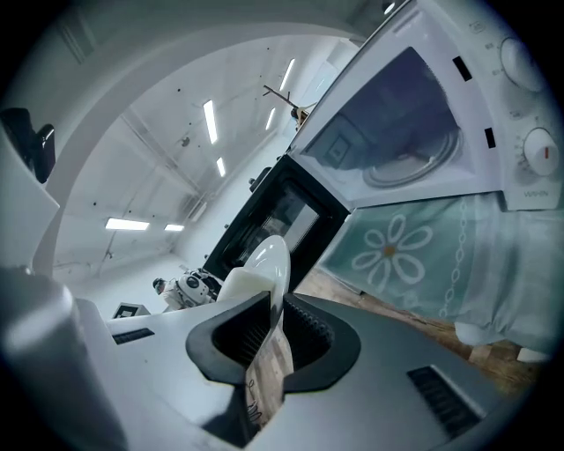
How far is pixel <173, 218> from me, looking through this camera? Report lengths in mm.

Approx. 3844 mm.

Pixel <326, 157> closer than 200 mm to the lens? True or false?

False.

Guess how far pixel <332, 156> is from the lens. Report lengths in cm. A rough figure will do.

Approx. 35 cm.

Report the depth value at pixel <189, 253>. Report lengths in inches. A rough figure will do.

Approx. 178 in.

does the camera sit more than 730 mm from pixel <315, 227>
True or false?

False.

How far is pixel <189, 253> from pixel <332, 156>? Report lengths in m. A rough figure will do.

Approx. 5.69 m.

